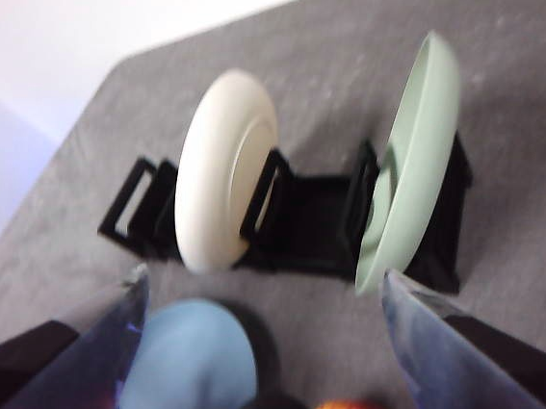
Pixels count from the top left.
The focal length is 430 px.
Which one is closer to the lens, the white plate near x=221, y=174 or the green plate near x=414, y=161, in this image?

green plate

is the camera less than 29 centimeters away from the blue plate near x=193, y=376

no

What's the camera's distance to the surface at x=351, y=373, in centimeters?

36.6

Please report the distance between the lens and the surface at x=319, y=226. In centimeters, please.

45.9

Please determine whether the surface at x=223, y=403 is closer to the camera than the surface at x=206, y=298.

yes

Next, the distance between the rack near x=308, y=223 and the white plate near x=221, y=174. In centimeters, please.

15.3

In this picture, how far from the camera is the rack near x=308, y=223, in centimeters?

46.8

